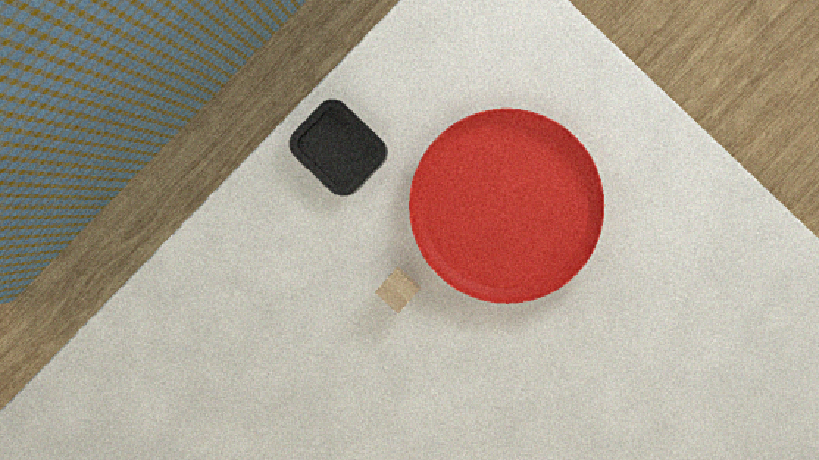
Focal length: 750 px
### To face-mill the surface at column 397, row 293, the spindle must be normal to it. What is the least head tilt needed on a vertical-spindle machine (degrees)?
0

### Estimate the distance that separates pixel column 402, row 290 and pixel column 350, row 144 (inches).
5.6

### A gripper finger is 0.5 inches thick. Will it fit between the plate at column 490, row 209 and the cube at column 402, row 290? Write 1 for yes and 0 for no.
1

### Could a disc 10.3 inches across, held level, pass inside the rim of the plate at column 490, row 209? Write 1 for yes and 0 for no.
0

